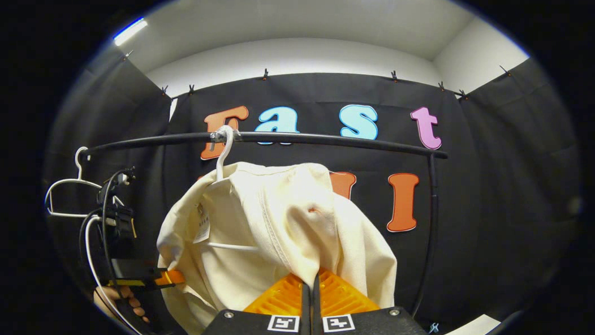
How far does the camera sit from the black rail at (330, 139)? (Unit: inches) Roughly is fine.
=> Somewhere near 11 in.
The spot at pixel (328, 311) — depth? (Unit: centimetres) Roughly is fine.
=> I'd estimate 7 cm.
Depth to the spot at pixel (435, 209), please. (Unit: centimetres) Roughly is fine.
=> 29 cm from the camera.
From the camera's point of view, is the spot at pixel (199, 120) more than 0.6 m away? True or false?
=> true
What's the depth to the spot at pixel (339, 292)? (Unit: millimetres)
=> Somewhere near 84 mm.
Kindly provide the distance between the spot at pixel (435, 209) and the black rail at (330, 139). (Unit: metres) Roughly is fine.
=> Approximately 0.28 m.
